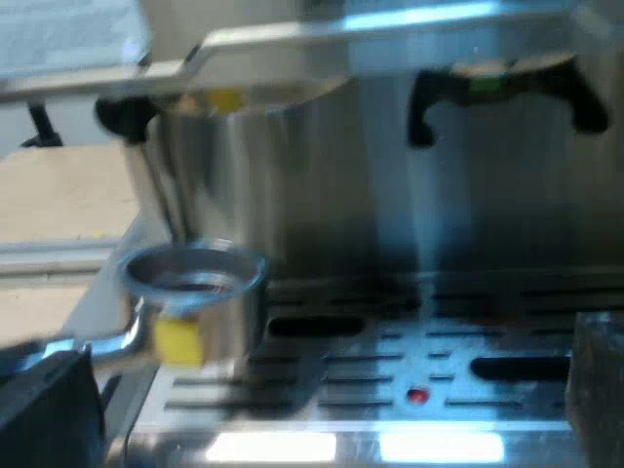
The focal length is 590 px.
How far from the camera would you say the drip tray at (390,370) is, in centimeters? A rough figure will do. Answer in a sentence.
From where the picture was taken, the drip tray at (390,370) is about 32 cm away.
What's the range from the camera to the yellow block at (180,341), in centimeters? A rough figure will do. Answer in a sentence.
The depth of the yellow block at (180,341) is 27 cm.
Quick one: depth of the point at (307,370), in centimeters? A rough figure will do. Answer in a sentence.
In this image, the depth of the point at (307,370) is roughly 33 cm.
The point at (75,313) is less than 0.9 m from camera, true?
Yes
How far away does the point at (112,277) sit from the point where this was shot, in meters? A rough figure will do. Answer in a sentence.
From the lens, the point at (112,277) is about 0.43 m away.
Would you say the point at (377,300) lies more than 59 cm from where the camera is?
No
